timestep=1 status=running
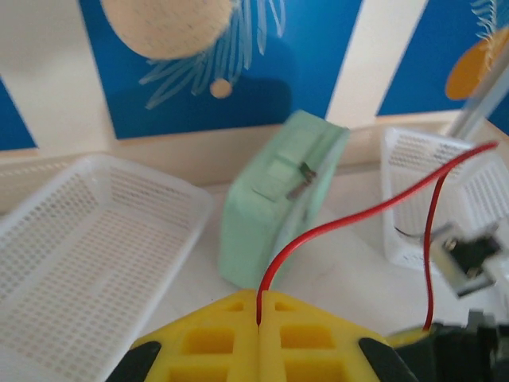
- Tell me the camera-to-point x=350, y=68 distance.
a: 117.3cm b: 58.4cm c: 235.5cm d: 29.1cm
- b
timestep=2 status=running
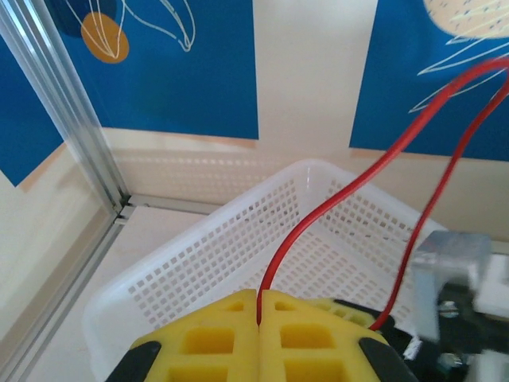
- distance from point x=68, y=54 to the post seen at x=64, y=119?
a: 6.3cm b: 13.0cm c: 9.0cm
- c
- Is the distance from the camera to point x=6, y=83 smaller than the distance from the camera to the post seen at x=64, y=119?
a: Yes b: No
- a
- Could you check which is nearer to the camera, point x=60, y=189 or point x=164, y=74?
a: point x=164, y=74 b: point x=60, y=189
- a
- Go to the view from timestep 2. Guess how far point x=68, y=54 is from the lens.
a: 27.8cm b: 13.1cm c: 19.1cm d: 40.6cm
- d
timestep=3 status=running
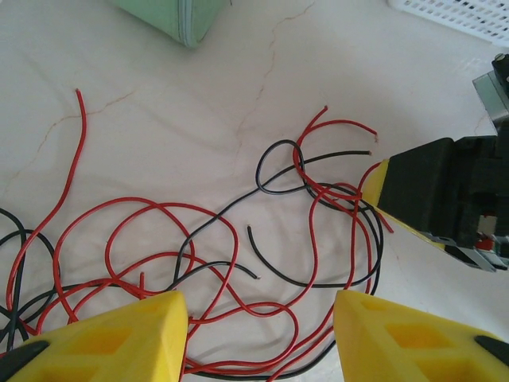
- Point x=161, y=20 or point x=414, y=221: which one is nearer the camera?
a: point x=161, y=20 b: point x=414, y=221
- b
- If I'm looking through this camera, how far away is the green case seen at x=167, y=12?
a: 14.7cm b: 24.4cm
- b
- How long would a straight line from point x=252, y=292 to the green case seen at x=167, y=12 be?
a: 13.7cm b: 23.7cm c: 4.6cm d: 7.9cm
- b
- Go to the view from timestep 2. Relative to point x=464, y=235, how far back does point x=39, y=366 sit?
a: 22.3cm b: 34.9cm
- a
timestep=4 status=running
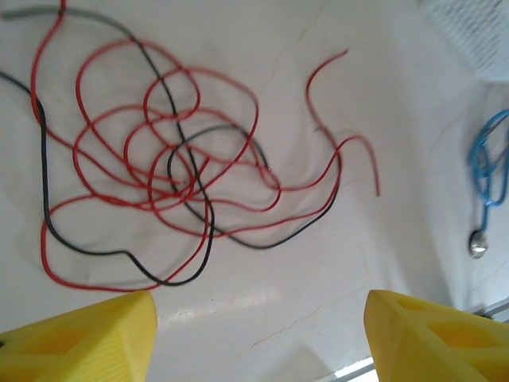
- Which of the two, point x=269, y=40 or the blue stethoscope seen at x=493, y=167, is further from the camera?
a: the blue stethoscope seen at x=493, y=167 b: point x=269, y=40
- a
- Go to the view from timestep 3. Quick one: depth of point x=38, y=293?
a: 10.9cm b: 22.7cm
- b
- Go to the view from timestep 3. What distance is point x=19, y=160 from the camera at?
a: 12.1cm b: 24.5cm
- b
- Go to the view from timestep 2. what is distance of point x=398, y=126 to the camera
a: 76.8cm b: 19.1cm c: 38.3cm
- c
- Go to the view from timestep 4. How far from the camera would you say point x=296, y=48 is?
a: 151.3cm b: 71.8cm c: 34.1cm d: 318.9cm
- c
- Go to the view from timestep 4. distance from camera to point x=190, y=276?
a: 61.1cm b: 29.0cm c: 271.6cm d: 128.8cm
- b
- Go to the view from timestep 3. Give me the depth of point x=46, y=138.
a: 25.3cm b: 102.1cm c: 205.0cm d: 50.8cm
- a
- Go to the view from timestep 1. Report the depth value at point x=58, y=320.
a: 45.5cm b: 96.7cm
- a
